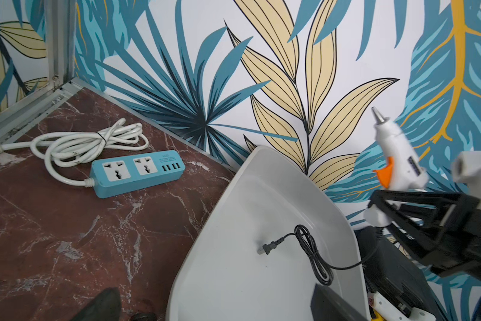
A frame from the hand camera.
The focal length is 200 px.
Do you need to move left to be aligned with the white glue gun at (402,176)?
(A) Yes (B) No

B

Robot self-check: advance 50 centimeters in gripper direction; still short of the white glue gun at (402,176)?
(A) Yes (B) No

B

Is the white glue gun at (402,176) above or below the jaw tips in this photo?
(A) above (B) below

A

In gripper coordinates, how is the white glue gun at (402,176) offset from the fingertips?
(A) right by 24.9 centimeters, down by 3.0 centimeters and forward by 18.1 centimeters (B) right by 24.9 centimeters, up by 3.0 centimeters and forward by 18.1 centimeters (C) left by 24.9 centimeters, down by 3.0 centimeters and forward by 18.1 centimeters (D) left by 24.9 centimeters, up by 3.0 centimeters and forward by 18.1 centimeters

A

